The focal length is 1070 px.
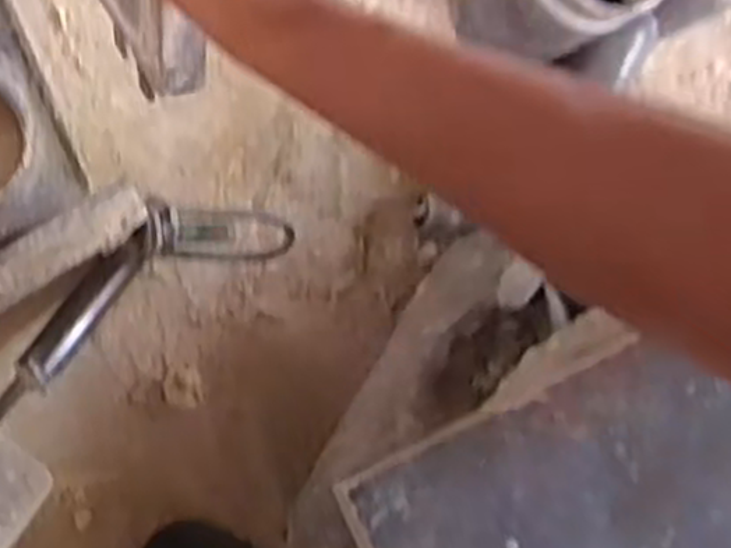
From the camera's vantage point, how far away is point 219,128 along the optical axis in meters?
0.658

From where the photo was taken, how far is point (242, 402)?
64.7 cm

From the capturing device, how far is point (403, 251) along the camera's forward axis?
695 millimetres

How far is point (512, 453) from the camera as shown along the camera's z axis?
0.523 metres

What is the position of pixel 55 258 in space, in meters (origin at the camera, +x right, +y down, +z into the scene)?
(-0.149, -0.007, 0.505)

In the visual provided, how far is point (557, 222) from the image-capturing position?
395 mm

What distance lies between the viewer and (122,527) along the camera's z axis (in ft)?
1.985

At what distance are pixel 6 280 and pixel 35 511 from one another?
15.5 cm

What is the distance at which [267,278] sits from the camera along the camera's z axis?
2.176 feet

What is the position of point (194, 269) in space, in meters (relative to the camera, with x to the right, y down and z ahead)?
(-0.102, -0.002, 0.642)

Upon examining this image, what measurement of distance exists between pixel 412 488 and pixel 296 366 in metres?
0.177

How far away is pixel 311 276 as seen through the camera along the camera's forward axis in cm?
67.8

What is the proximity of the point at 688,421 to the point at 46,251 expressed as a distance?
0.303m

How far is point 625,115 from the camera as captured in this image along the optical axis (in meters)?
0.372

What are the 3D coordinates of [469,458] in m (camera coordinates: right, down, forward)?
(0.042, 0.082, 0.516)
